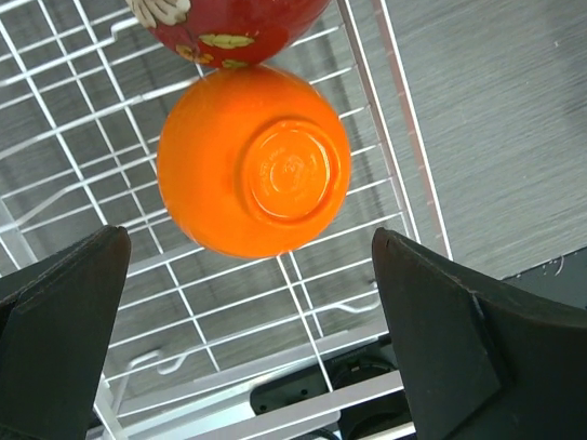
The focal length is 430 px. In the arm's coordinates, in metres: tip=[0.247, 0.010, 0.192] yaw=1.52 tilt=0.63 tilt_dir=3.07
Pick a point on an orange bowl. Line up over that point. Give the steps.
Orange bowl: at (254, 148)
Spot straight below the gripper: (248, 190)
Error right in the picture ≈ 0.002 m
Error up in the picture ≈ 0.020 m
Picture right, in the arm's axes = (cos(yaw), sin(yaw)) = (cos(1.52), sin(1.52)) = (0.051, 0.999)
Picture up, in the arm's axes = (-sin(yaw), cos(yaw)) = (-0.999, 0.051)
Move = error right × picture right + error up × picture up = 0.002 × (0.051, 0.999) + 0.020 × (-0.999, 0.051) = (-0.020, 0.003) m
New position = tip + move = (0.247, 0.010) + (-0.020, 0.003) = (0.227, 0.013) m
Length of the move = √((-0.020)² + 0.003²) = 0.02022 m
Already lined up (within 0.02 m)? 0.02022 ≥ 0.02, so no
